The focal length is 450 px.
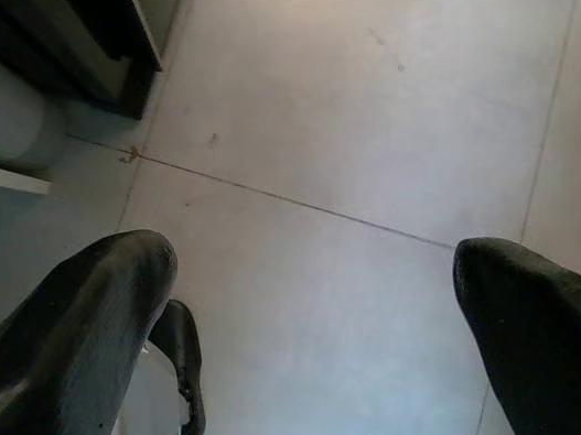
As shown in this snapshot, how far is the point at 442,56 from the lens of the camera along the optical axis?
0.694 metres

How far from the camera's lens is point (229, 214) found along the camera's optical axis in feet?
2.117

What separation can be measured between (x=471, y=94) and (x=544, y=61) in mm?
140

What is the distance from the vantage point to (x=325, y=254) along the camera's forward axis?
0.661 m

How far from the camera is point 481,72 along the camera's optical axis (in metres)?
0.702

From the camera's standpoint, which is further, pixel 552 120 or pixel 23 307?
pixel 552 120

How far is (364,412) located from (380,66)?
519mm

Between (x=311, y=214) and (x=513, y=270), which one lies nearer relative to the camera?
(x=513, y=270)

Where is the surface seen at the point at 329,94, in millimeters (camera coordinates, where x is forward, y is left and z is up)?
(667, -58, 187)

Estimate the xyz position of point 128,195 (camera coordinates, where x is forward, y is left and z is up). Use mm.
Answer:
(630, 234, 32)

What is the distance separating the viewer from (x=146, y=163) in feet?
2.077

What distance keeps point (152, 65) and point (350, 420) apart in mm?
567

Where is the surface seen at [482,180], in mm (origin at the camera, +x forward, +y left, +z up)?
(695, -296, 58)

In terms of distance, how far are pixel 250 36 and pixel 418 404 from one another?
1.981ft

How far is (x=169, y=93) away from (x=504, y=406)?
633mm

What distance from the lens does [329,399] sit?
65.8 centimetres

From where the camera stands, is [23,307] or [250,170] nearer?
[23,307]

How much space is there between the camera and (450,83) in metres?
0.694

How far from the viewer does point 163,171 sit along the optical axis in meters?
0.636

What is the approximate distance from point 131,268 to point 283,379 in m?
0.613

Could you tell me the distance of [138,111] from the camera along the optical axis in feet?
2.010
